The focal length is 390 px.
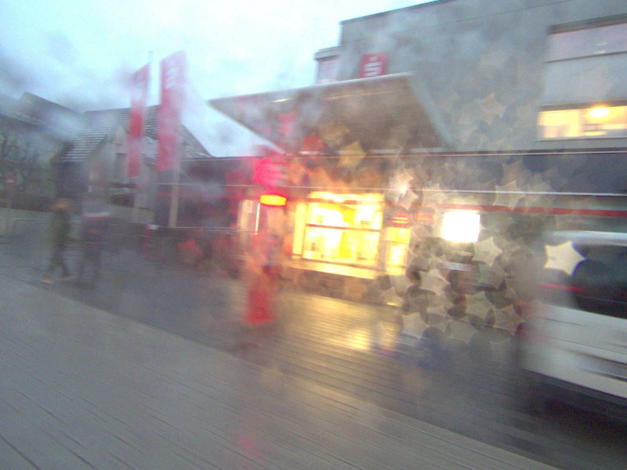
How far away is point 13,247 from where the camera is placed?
1259 centimetres

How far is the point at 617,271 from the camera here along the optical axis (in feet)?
10.6

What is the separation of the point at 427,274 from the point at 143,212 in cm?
1884

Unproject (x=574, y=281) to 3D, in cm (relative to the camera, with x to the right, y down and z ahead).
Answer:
(233, 39, 345)

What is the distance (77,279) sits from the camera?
7228 mm

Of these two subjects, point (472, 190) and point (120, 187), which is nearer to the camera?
point (472, 190)

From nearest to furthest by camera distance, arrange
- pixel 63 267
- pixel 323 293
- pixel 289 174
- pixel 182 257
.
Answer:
pixel 289 174
pixel 63 267
pixel 323 293
pixel 182 257

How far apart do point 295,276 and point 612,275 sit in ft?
25.0

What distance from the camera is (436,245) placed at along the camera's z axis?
8794mm

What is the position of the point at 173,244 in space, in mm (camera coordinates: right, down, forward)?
(-4570, 314, 12569)

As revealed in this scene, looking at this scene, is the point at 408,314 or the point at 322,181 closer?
the point at 408,314

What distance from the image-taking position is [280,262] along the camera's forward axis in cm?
616

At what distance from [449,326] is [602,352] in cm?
417

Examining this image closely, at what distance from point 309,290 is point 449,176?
528 cm

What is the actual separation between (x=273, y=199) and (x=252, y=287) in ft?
4.36

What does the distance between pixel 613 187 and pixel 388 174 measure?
5.69 metres

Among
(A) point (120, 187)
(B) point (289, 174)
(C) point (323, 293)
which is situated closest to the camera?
(B) point (289, 174)

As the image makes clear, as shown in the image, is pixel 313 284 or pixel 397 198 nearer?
pixel 313 284

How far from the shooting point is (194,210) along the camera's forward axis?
16.4 meters

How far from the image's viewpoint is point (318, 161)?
13415 mm

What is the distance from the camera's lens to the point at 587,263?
11.2 ft

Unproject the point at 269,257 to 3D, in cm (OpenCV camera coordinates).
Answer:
(-69, 33, 596)

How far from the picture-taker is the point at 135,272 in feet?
32.1
